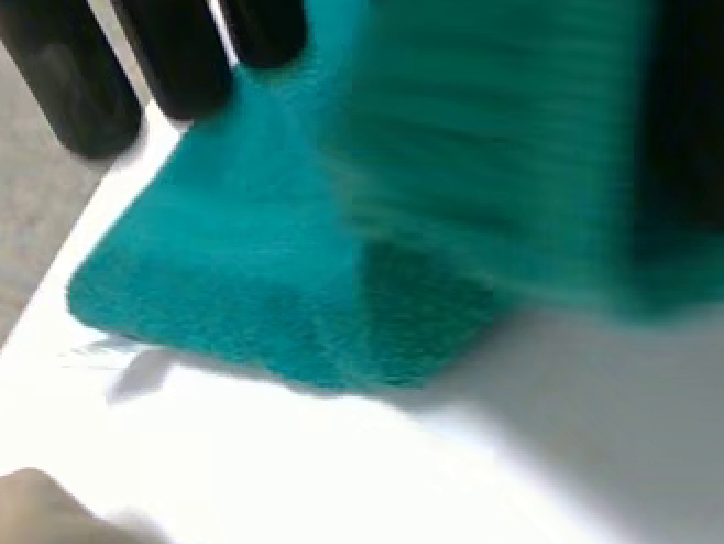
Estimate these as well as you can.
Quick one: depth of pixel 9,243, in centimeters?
63.8 cm
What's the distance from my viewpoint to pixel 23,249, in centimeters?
64.3 cm
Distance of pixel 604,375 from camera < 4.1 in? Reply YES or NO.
NO
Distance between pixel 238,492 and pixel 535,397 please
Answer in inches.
4.2 in
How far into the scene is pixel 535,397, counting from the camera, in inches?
6.7 in
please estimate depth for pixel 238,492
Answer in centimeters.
24.5 cm
